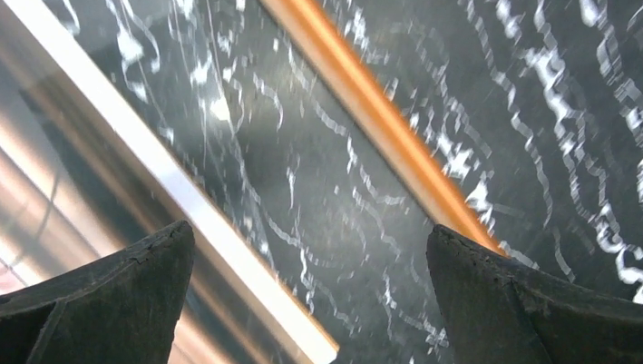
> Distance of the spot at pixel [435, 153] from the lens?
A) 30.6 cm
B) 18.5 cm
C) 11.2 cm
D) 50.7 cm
A
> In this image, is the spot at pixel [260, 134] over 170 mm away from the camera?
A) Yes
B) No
A
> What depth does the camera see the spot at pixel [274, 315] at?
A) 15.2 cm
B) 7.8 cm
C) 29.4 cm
C
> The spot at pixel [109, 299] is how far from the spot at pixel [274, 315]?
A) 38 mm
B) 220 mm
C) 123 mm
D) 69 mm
B
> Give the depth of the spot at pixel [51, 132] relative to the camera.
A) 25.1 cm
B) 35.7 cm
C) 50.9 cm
A
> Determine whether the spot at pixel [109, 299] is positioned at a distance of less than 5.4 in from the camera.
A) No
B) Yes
B
